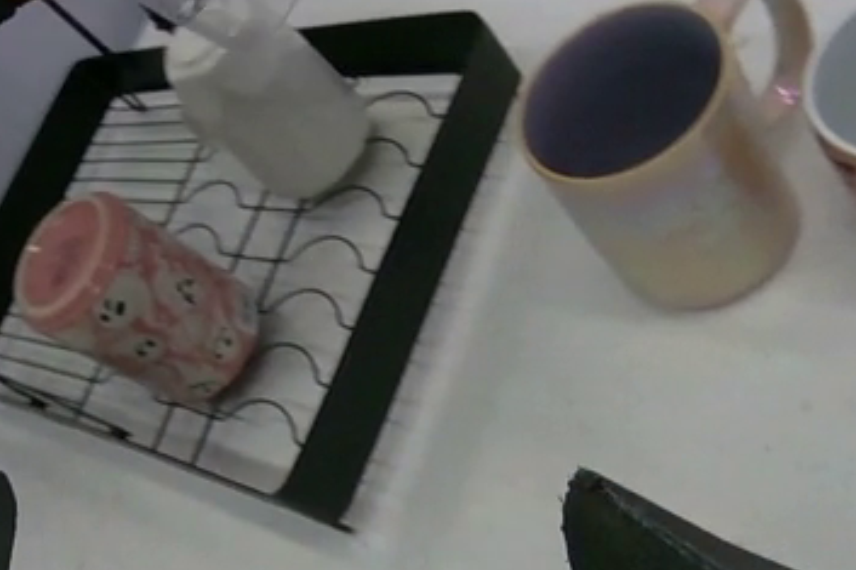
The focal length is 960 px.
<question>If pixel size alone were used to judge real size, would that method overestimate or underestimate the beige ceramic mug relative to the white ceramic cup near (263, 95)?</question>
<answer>Overestimate.</answer>
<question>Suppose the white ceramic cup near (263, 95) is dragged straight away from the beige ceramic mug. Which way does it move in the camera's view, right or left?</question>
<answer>Left.</answer>
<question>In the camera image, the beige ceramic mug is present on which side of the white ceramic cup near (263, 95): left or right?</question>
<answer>Right.</answer>
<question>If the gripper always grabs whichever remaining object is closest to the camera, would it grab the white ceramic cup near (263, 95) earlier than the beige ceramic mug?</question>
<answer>No.</answer>
